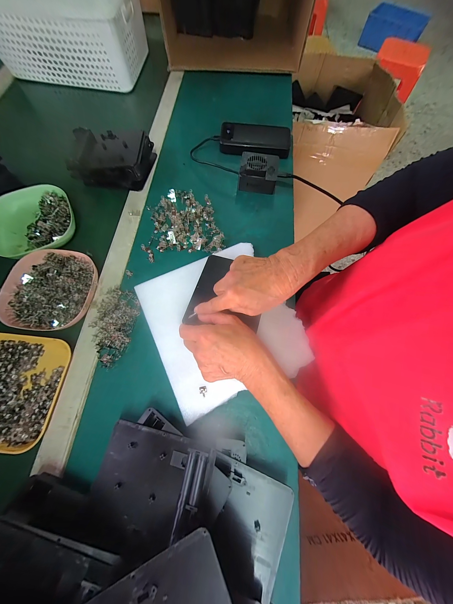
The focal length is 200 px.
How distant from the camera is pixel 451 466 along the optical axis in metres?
0.147

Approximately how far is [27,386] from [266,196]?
0.526 m

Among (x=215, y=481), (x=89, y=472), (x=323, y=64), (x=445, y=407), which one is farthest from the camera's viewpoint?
(x=323, y=64)

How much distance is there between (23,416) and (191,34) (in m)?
1.045

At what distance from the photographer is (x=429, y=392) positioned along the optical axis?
0.529 feet

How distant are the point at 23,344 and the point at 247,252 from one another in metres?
0.388

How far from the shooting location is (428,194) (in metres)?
0.234

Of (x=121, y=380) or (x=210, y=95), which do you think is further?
(x=210, y=95)

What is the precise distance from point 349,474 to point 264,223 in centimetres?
38.8

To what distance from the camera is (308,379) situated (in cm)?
31.3

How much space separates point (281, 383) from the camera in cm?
24.5

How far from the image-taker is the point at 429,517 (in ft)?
0.479

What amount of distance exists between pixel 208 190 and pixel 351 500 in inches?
20.26

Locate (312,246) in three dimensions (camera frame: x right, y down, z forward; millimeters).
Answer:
(108, -70, 251)

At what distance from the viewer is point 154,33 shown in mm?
641

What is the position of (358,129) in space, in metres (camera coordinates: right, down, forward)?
(0.450, -0.588, 0.684)

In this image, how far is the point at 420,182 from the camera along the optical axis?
240 mm

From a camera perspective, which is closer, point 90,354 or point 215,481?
point 215,481

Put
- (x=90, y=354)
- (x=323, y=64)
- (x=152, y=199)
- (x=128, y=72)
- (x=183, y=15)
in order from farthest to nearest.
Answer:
(x=323, y=64), (x=183, y=15), (x=128, y=72), (x=152, y=199), (x=90, y=354)

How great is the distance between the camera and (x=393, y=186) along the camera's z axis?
0.846 ft

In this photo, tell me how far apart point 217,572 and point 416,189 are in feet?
1.451

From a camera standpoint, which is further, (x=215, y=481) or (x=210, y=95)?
(x=210, y=95)

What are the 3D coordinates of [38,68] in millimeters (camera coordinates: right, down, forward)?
(-465, -577, 495)
